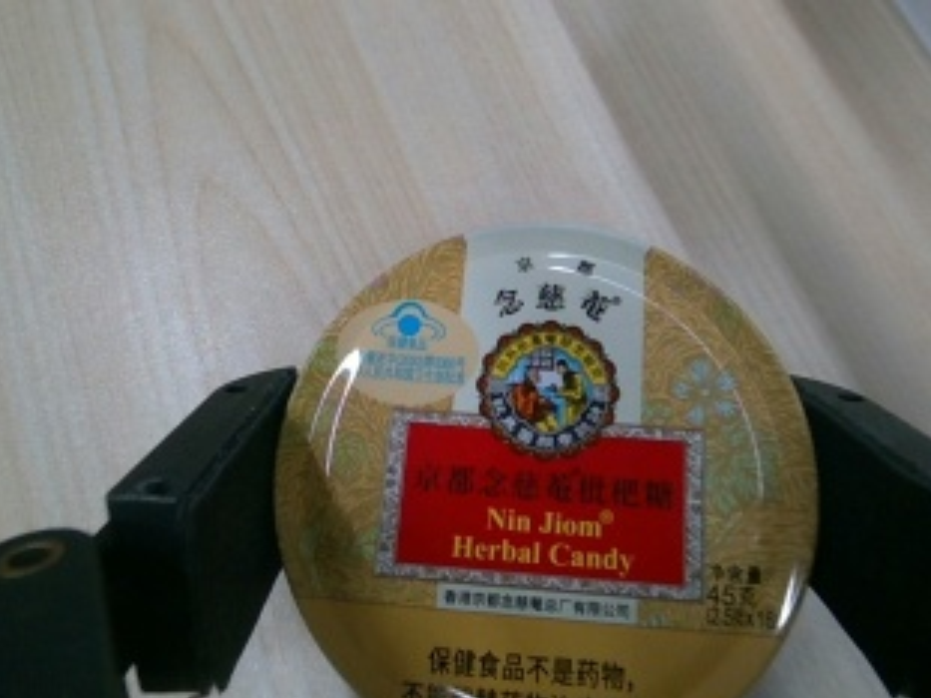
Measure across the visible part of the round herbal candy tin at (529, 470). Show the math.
Real size ≈ 6.4 cm
Edges: (280, 468), (812, 474)
Size in pixels = √((812 - 280)² + (474 - 468)²) = 532 px
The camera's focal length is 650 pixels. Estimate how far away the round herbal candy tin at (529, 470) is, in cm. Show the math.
Distance = focal length · real size / size in pixels = 650 · 6.4 / 532 = 7.8 cm
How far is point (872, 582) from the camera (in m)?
0.07
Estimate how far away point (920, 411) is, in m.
0.11
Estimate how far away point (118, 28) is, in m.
0.14
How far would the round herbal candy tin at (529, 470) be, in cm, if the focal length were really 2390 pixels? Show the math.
Distance = focal length · real size / size in pixels = 2390 · 6.4 / 532 = 28.8 cm
